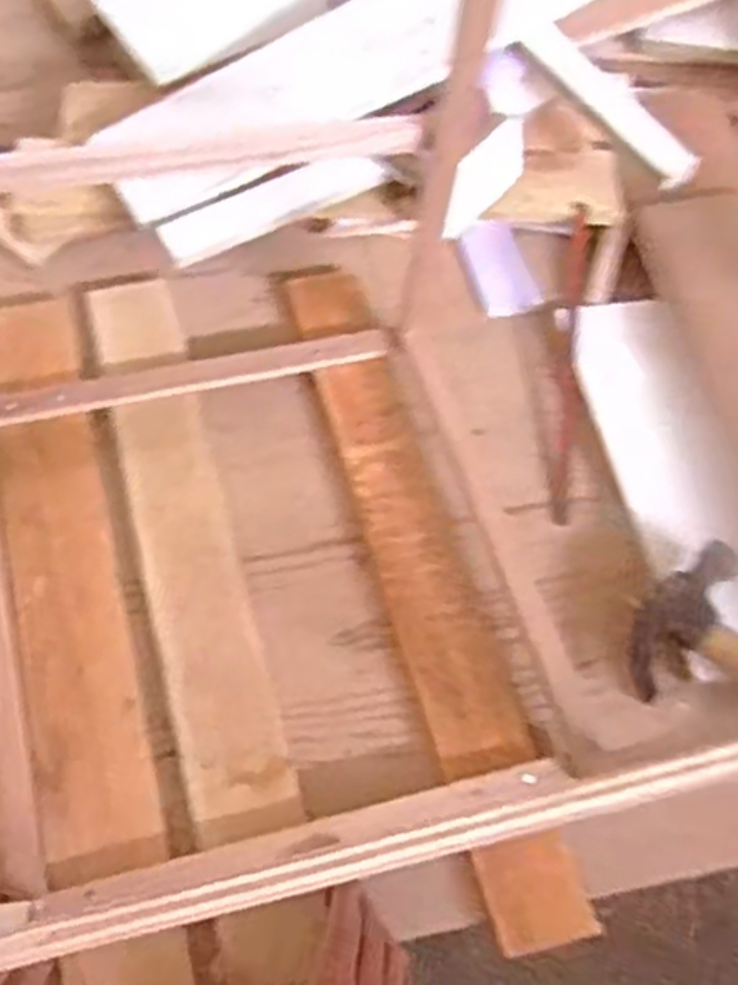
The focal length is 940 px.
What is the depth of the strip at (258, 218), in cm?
82.1
